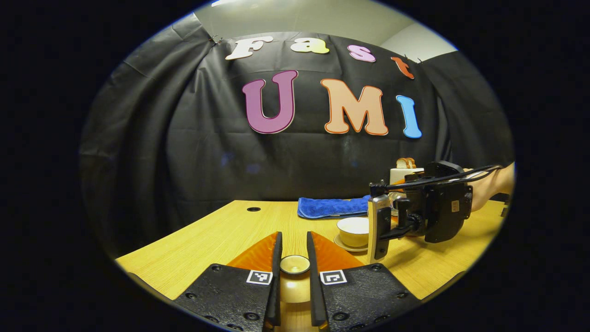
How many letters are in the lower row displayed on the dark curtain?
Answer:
Three letters
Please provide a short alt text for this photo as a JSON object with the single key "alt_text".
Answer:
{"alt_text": "Fisheye view of a gripper over a wooden table, with a second device at the right and colourful letters on a black curtain behind."}
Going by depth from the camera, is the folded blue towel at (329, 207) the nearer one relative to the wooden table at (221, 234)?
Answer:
No
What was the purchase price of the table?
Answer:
The photo does not show what the table cost, so I cannot tell.
